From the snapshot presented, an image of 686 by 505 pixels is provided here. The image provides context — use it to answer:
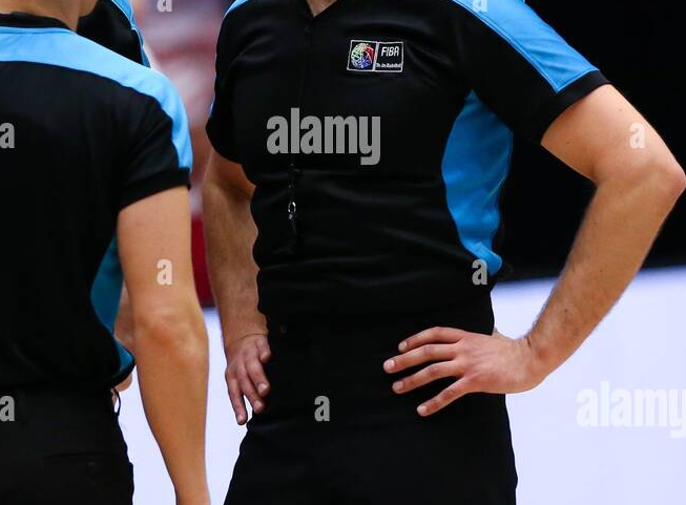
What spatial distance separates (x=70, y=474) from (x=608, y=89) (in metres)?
1.29

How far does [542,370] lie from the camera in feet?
19.4

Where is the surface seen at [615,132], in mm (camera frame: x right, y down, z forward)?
(445, -196, 5754)

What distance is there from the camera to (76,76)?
4.97 metres

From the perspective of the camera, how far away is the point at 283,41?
19.9 feet

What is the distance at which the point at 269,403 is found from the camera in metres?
6.06

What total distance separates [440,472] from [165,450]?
0.77 meters

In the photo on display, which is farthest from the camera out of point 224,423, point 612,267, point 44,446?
point 224,423

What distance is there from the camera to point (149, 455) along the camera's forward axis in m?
8.27

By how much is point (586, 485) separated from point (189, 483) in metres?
3.48

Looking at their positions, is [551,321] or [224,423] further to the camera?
[224,423]

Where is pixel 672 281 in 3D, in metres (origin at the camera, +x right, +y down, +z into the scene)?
(0.81, 0.07, 8.60)

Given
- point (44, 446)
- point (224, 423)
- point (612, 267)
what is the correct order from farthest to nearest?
point (224, 423) → point (612, 267) → point (44, 446)

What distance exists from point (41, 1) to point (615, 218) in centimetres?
118

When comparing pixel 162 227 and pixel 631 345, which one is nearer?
pixel 162 227

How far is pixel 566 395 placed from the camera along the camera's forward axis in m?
8.61

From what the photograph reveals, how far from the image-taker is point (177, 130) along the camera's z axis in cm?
508

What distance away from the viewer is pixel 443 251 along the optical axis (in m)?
5.85

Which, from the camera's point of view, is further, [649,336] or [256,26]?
[649,336]

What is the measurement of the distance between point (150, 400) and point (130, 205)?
1.07 ft

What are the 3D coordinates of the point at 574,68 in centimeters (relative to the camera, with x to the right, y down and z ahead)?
(38, -30, 579)

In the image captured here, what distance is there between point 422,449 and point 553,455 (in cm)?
278

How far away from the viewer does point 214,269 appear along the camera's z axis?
652 cm
